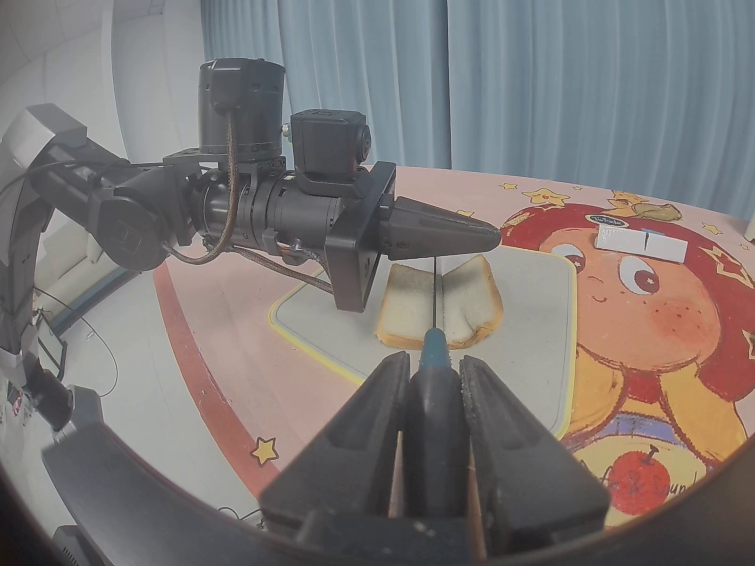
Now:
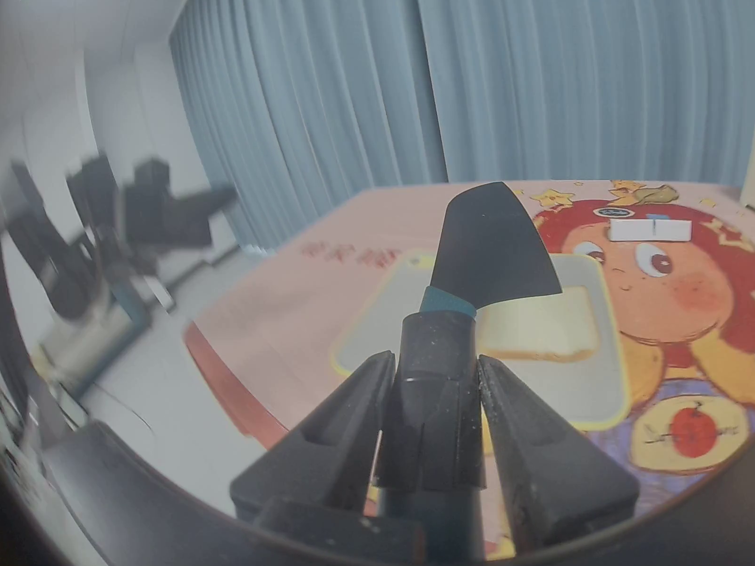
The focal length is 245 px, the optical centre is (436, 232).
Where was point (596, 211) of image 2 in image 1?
[588, 216]
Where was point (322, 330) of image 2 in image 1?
[275, 288]
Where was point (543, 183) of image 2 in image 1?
[541, 182]
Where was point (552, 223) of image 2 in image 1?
[537, 220]
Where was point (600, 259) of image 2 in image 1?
[578, 264]
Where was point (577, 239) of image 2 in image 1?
[559, 239]
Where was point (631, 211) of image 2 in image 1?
[626, 223]
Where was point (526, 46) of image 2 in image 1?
[549, 46]
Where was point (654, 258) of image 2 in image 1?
[639, 273]
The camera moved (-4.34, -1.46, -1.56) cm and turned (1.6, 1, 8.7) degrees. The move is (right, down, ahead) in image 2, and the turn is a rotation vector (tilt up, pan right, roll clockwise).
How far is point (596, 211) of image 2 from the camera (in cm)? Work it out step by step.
Same point in image 1: (588, 216)
Lens distortion: too large to triangulate
Depth ≈ 36.0 cm
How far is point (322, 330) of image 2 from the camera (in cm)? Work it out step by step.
Same point in image 1: (275, 288)
Lens distortion: too large to triangulate
Depth ≈ 24.9 cm
